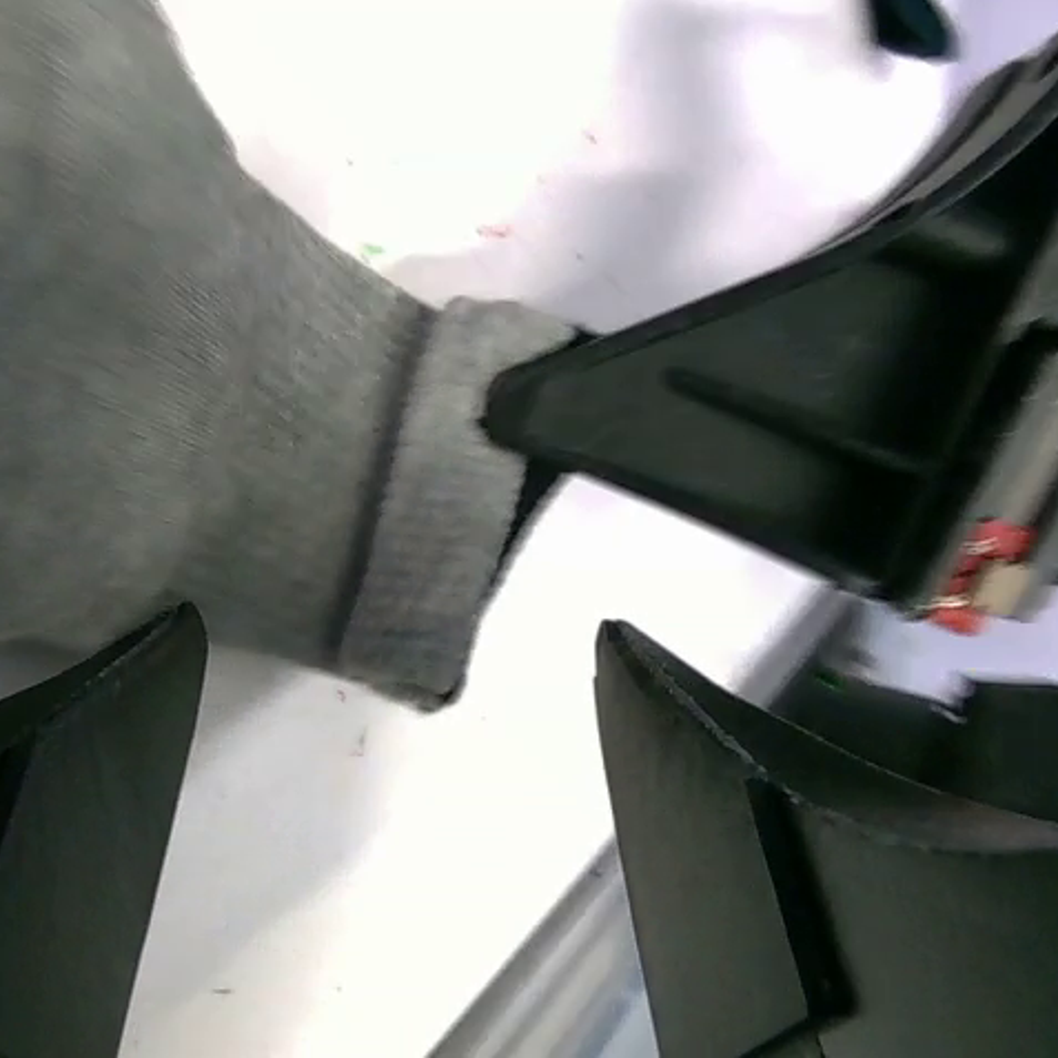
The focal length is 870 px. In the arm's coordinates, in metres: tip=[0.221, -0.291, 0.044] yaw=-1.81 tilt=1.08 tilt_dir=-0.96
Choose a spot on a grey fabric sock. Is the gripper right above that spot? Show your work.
Grey fabric sock: pixel (58, 387)
Going straight down, the gripper lands at: (268, 602)
Error right in the image ≈ -0.042 m
Error up in the image ≈ 0.042 m
Image right, in the arm's axes = (cos(yaw), sin(yaw)) = (cos(-1.81), sin(-1.81)) = (-0.237, -0.972)
Image up, in the arm's axes = (-sin(yaw), cos(yaw)) = (0.972, -0.237)
Move = error right × image right + error up × image up = -0.042 × (-0.237, -0.972) + 0.042 × (0.972, -0.237) = (0.051, 0.031) m
Target = tip + move = (0.221, -0.291) + (0.051, 0.031) = (0.272, -0.260) m
Length of the move = √(0.051² + 0.031²) = 0.060 m
Lined up (within 0.02 m)? 0.060 ≥ 0.02, so no
